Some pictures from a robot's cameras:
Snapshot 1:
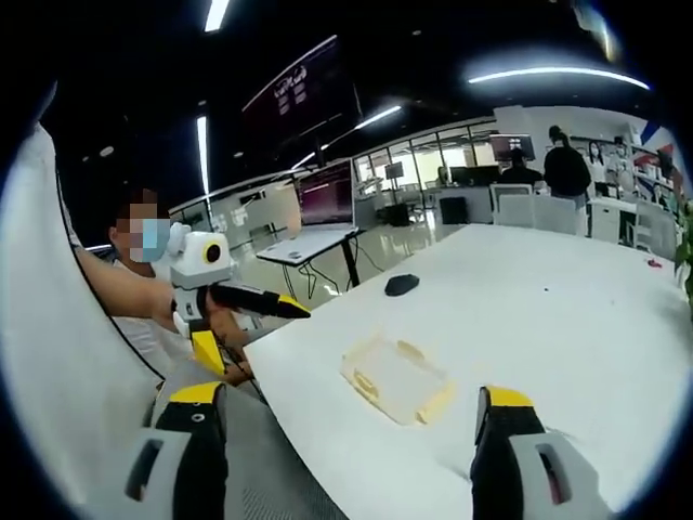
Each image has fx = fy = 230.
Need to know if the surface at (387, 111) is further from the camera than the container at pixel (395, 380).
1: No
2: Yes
2

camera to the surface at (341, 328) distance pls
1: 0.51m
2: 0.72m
1

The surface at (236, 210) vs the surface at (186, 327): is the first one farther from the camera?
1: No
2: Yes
2

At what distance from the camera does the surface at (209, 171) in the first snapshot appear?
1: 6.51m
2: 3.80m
2

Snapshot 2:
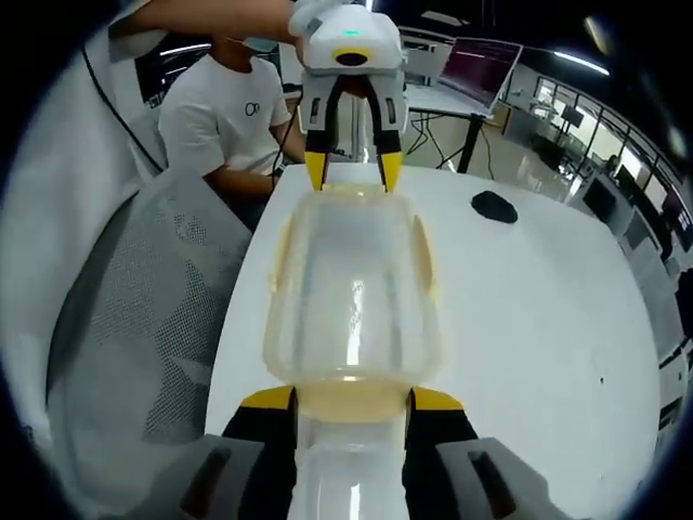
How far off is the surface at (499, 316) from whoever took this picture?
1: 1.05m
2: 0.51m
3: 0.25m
3

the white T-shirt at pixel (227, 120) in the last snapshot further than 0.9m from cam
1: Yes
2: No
2

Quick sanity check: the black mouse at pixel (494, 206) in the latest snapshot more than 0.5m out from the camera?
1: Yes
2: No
2

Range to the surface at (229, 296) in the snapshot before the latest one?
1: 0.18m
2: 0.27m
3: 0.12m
2

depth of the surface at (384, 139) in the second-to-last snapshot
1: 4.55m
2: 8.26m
1

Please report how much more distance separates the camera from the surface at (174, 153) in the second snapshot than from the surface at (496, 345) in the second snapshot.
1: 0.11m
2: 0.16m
2

